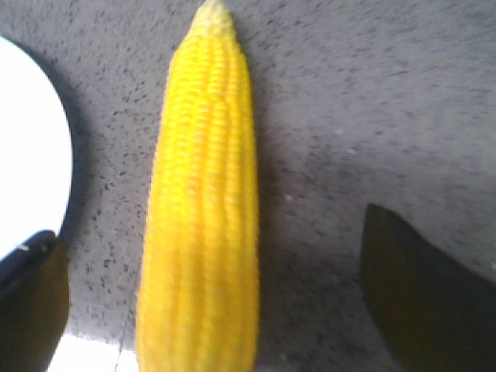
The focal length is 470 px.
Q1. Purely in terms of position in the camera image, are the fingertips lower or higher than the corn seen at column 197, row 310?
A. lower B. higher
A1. B

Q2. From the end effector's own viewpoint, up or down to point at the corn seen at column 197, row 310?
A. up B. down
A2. B

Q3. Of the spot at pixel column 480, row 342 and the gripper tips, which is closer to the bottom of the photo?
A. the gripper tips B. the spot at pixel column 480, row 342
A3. B

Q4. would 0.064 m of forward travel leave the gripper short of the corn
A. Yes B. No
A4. B

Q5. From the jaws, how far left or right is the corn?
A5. Left 0.007 m.

